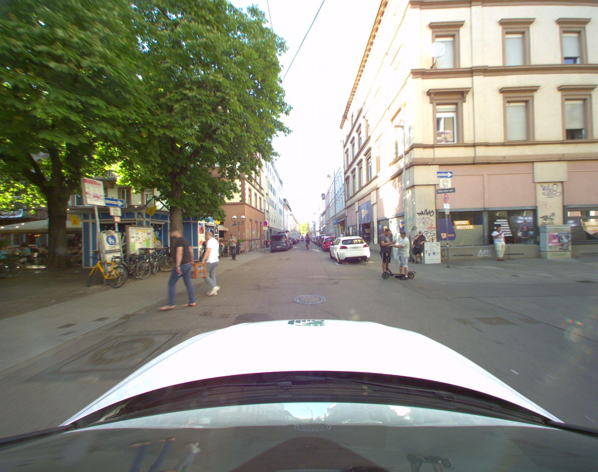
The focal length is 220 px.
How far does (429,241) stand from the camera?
11000 mm

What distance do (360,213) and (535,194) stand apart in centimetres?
1249

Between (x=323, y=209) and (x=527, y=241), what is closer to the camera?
(x=527, y=241)

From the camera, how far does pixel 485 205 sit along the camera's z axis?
37.2ft

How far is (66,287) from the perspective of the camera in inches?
285

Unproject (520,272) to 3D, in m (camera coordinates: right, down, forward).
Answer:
(8.08, 1.40, 8.34)

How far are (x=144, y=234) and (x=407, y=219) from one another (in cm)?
1273

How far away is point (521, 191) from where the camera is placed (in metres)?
11.3

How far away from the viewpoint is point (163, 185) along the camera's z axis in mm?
11166

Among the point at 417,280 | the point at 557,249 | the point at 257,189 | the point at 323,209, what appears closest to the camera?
the point at 417,280

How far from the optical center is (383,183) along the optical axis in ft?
50.7

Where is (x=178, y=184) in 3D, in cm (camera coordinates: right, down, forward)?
(-578, -231, 1035)

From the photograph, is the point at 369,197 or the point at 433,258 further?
the point at 369,197

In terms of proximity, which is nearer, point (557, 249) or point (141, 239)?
point (141, 239)

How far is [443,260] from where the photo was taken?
1121cm

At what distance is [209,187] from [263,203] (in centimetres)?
2284

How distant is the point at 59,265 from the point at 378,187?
19295mm

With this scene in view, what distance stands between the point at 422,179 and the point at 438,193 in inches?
74.8

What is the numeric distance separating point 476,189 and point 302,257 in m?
10.5

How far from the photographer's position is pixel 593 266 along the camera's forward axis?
9.08m

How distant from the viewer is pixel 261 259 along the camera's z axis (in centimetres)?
1522

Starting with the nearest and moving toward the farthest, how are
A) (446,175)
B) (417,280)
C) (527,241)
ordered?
(417,280)
(446,175)
(527,241)

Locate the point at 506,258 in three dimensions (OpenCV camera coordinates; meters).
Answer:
(10.15, 1.20, 11.20)
